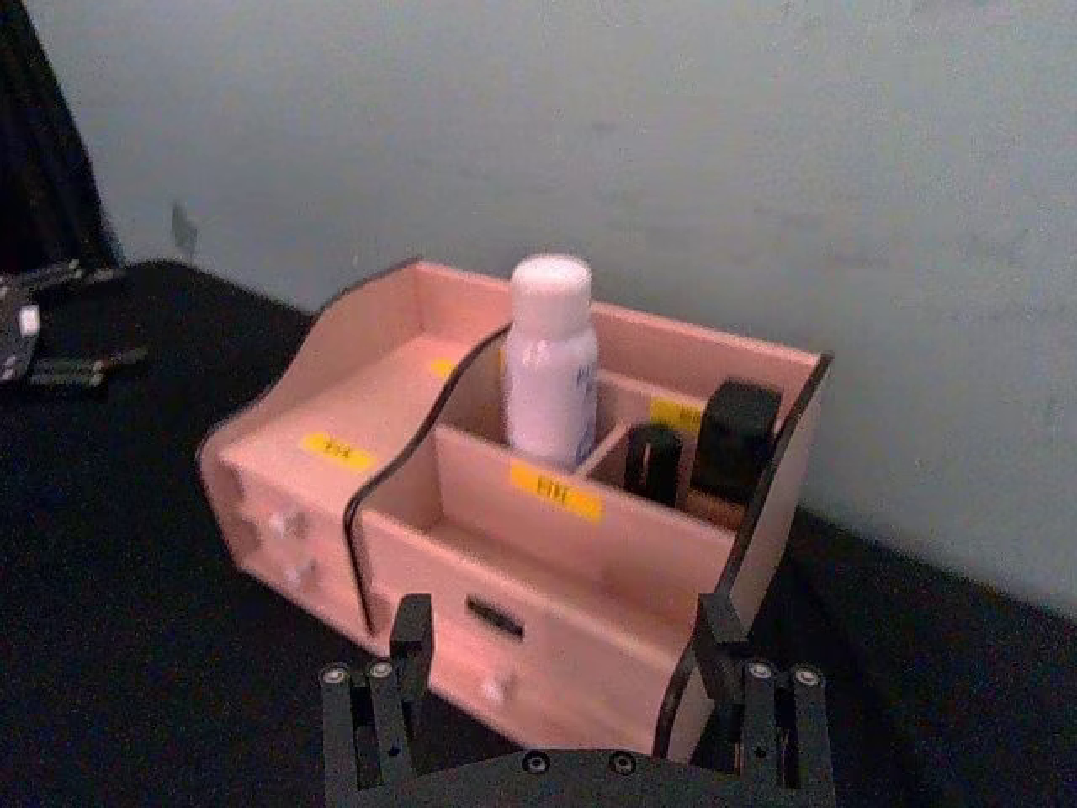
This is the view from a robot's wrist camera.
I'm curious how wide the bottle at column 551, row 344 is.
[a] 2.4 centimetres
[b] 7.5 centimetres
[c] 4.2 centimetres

[c] 4.2 centimetres

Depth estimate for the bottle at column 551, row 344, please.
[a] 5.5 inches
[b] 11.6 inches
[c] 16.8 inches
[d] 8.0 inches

[b] 11.6 inches

